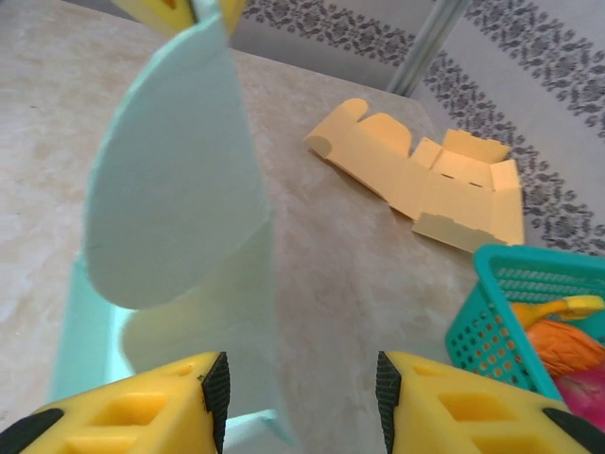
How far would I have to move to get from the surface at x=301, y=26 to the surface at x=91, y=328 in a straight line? around 62.6 centimetres
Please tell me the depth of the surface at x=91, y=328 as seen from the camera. around 25.7 centimetres
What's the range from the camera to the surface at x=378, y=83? around 79.8 centimetres
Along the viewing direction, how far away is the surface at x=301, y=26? around 67.5 centimetres
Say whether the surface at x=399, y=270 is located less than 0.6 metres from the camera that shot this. yes
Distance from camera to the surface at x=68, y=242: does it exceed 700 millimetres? no
